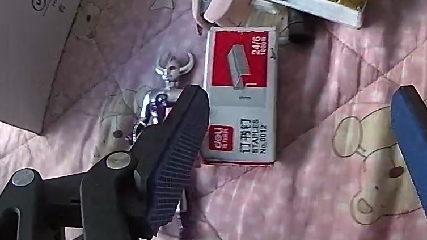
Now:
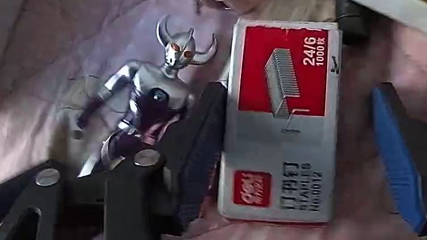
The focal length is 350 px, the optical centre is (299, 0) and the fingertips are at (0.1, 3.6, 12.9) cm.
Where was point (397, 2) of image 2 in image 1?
[321, 6]
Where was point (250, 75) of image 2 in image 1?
[218, 63]
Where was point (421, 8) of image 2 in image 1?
[337, 8]
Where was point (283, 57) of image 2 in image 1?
[239, 50]
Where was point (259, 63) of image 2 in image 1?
[224, 55]
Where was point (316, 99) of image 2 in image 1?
[261, 76]
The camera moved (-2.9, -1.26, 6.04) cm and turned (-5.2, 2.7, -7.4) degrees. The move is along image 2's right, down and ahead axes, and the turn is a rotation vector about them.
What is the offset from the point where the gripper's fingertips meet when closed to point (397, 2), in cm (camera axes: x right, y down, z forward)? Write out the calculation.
In image 1: (321, 6)
Lens distortion: small
Corrected for the turn = (321, 6) rotated by (5.2, -2.7, 7.4) degrees = (306, -24)
Shift in x = 306 − 397 = -91 px
Pixels from centre = 306 − 299 = 7 px
Depth = (focal length × move right − pixels from centre × move ahead) ÷ shift = (350 × (-2.9) − 7 × 6.04) ÷ (-91) = (-1015 − 42.28) ÷ (-91) = -1057.28 ÷ (-91) = 11.6 cm
Right of the camera = (x − centre x) × depth ÷ focal length = (397 − 299) × 11.6 ÷ 350 = 3.2 cm
Down from the camera = (y − centre y) × depth ÷ focal length = (2 − 0) × 11.6 ÷ 350 = 0.1 cm
Offset = (right, down, depth) − fingertips = (3.2, 0.1, 11.6) − (0.1, 3.6, 12.9) = (3.1, -3.5, -1.3) cm
If I closed now, would that point be between the fingertips? no
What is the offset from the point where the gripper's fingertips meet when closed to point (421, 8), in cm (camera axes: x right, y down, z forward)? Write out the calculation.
In image 1: (337, 8)
Lens distortion: small
Corrected for the turn = (337, 8) rotated by (5.2, -2.7, 7.4) degrees = (321, -20)
Shift in x = 321 − 421 = -100 px
Pixels from centre = 321 − 299 = 22 px
Depth = (focal length × move right − pixels from centre × move ahead) ÷ shift = (350 × (-2.9) − 22 × 6.04) ÷ (-100) = (-1015 − 132.88) ÷ (-100) = -1147.88 ÷ (-100) = 11.5 cm
Right of the camera ≈ 4.2 cm
Down from the camera ≈ 0.3 cm
Offset = (right, down, depth) − fingertips = (4.2, 0.3, 11.5) − (0.1, 3.6, 12.9) = (4.1, -3.3, -1.4) cm
If I closed now, would that point be between the fingertips? no
